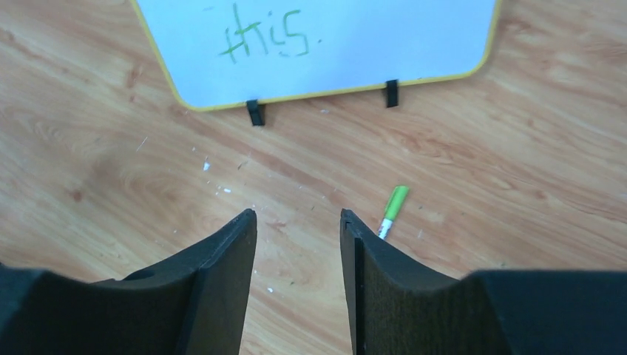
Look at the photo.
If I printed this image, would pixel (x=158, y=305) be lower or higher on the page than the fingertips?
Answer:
Lower.
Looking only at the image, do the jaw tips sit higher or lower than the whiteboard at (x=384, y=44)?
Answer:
Lower.
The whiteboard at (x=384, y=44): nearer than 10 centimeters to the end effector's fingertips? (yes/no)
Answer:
No.
